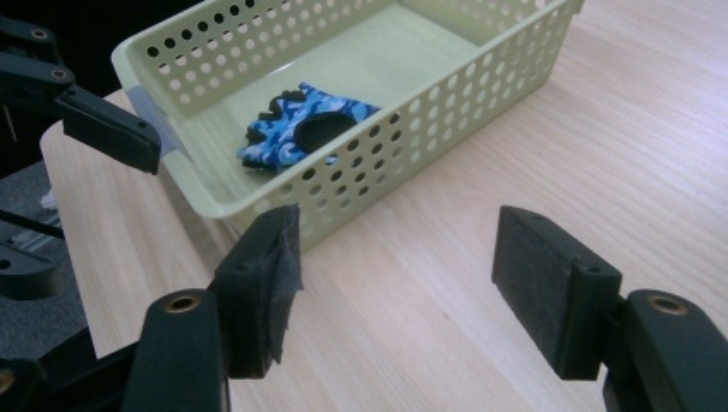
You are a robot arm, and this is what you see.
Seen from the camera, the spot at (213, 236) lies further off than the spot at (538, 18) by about 0.046 m.
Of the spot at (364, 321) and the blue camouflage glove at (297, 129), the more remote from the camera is the blue camouflage glove at (297, 129).
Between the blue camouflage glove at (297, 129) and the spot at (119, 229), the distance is 0.162 m.
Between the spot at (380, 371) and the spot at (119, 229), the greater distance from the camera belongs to the spot at (119, 229).
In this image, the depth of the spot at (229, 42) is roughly 0.330 m.
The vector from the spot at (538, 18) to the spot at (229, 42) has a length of 0.250 m.
